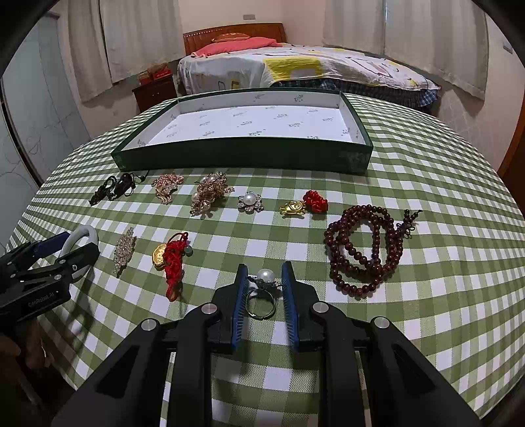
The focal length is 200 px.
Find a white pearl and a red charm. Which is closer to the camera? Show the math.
White pearl: at (266, 275), depth ≈ 11.9 cm
Red charm: at (318, 205), depth ≈ 15.1 cm
Compare the depths: 11.9 < 15.1
Closer to the camera: white pearl
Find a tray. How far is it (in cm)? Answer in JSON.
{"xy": [310, 129], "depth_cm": 25.5}
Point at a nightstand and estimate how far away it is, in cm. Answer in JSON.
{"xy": [152, 94], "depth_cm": 157.7}
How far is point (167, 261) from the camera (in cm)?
13.3
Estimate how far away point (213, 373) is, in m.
0.09
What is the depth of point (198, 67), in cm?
106.4
